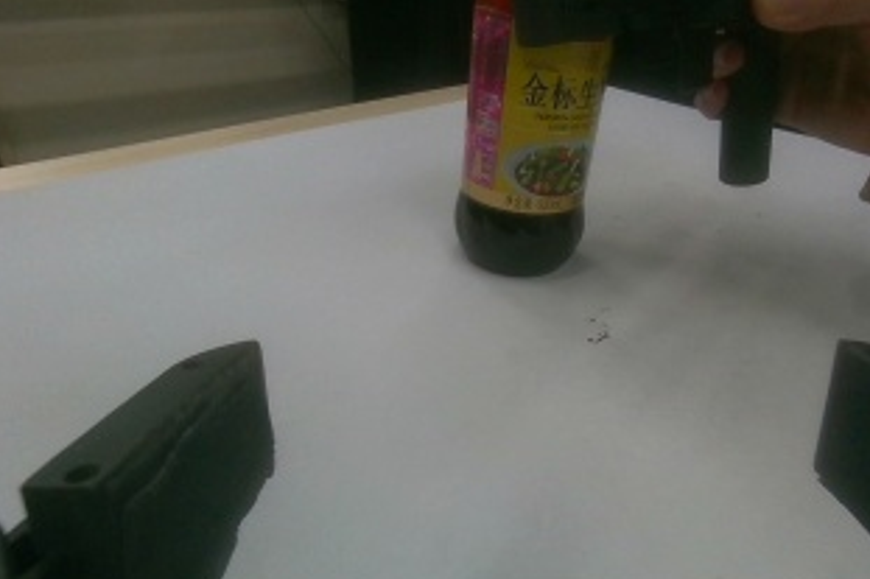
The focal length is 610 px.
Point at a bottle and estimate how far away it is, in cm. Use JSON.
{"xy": [535, 85], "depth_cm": 24.5}
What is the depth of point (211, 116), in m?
1.553
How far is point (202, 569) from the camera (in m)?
0.071
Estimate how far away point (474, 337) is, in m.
0.256
